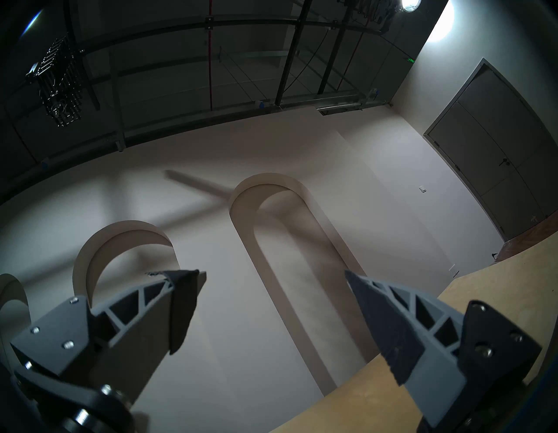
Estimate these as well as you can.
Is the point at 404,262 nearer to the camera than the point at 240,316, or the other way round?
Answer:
the point at 240,316
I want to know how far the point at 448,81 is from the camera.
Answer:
2.49 m
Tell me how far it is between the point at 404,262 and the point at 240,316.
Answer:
1.47 m
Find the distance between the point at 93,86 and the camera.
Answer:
2.52 m
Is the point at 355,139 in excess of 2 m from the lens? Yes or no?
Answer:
yes
